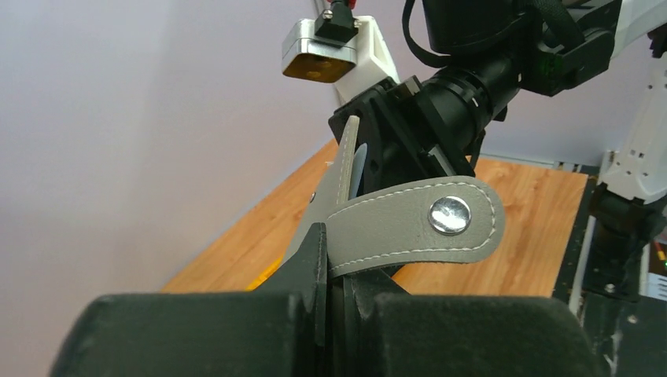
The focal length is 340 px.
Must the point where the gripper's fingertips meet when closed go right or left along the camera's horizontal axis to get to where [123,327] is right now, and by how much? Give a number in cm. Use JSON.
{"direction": "left", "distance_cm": 2.0}

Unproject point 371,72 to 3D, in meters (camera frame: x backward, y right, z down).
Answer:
(-0.216, 0.020, -0.076)

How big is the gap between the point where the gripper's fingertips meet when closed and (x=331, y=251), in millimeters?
49

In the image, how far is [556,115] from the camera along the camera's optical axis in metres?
0.796

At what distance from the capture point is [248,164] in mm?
898

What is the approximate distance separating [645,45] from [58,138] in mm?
1071

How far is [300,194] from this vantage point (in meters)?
0.926

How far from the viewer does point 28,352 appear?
1.973 feet

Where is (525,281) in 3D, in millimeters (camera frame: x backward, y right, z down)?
(-575, 318, 153)

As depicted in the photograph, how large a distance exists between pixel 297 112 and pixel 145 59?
433 millimetres

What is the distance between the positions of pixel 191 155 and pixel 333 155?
1.396 ft

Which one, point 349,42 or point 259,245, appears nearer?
point 349,42

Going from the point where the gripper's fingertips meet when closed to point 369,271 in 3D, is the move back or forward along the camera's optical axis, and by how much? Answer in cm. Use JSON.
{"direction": "back", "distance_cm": 5.6}

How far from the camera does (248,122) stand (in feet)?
2.868

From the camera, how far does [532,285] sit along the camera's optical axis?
1.855 feet

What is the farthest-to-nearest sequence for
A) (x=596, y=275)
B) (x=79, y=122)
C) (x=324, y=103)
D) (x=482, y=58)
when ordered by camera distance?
1. (x=324, y=103)
2. (x=79, y=122)
3. (x=596, y=275)
4. (x=482, y=58)

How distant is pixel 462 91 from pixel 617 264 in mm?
522

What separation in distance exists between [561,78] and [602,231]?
0.431 m

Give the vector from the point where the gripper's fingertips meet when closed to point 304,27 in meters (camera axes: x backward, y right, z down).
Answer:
(-0.054, -0.020, -0.118)

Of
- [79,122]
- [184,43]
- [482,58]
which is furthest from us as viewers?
[184,43]

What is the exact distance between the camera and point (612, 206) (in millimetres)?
495

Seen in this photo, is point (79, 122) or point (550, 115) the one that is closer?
point (79, 122)

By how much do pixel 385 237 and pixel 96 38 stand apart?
71.7cm

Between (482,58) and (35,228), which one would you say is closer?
(482,58)

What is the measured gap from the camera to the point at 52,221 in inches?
23.17

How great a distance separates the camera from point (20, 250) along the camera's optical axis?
1.848 ft

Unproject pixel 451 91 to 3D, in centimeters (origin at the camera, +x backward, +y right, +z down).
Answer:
(-22.9, 7.6, -6.8)
